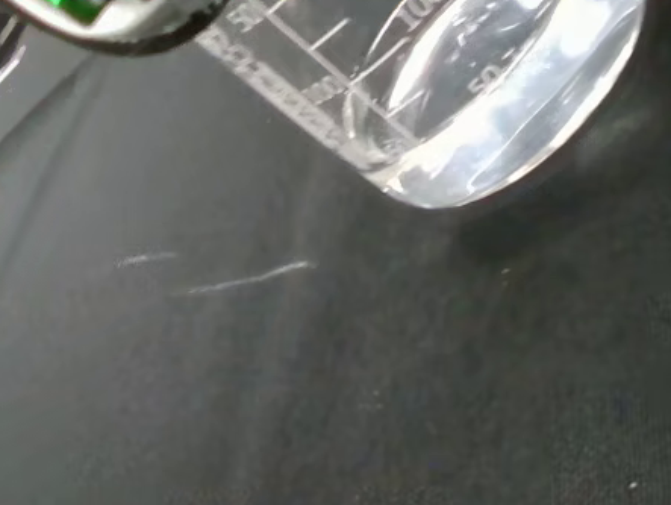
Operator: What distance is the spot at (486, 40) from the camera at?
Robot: 6.1 in
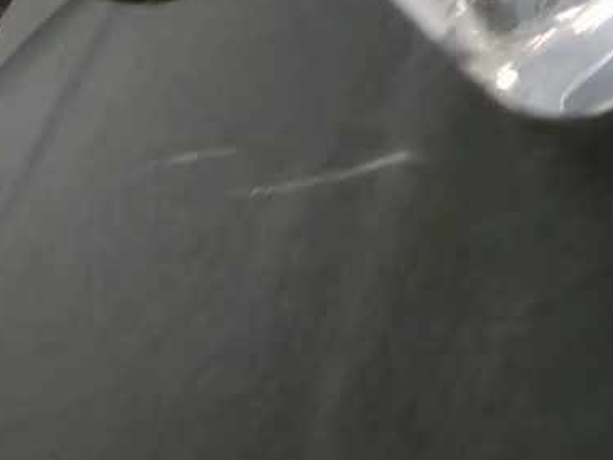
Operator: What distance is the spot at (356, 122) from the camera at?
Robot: 8.2 in
